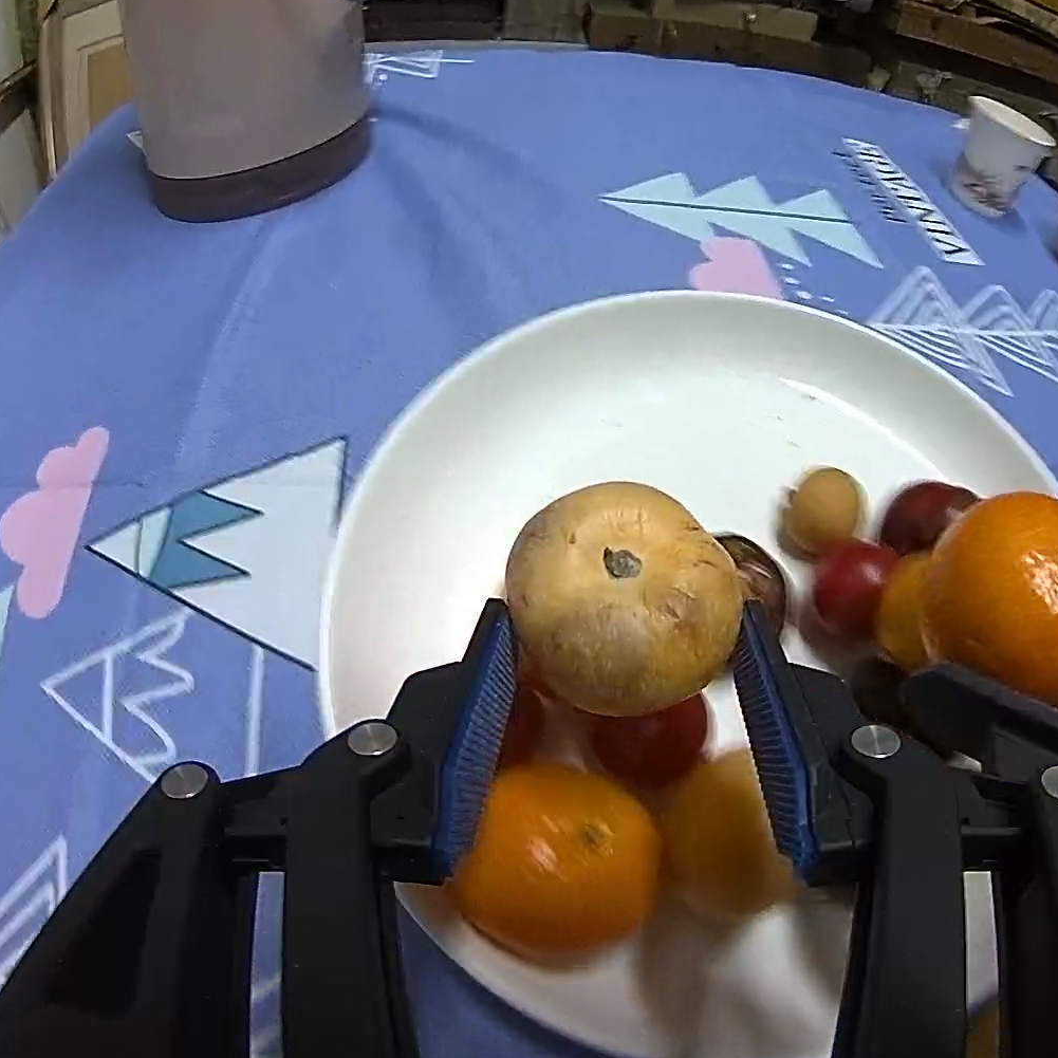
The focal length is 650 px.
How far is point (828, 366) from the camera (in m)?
0.26
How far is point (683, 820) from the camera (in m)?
0.13
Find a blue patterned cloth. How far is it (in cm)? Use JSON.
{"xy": [145, 416], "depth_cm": 21.8}
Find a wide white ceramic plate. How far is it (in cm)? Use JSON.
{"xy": [708, 397], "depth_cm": 25.0}
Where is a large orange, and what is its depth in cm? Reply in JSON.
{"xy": [1025, 589], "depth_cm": 9.5}
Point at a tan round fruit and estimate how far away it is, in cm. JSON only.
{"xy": [620, 593], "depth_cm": 10.5}
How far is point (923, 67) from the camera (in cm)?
112.4
